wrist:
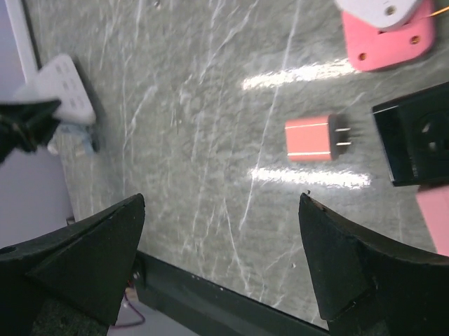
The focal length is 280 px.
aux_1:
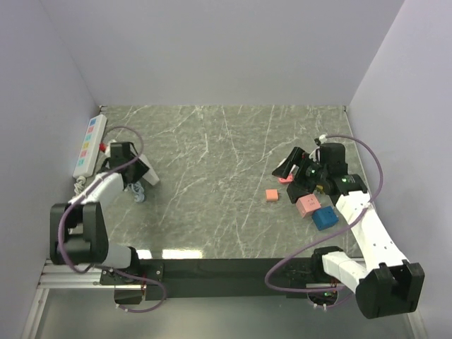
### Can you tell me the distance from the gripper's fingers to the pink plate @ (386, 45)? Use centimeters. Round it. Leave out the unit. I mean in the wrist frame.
18

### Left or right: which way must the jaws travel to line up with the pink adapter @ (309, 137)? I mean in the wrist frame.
right

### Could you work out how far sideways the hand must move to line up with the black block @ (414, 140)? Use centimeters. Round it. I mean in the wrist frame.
right: 12

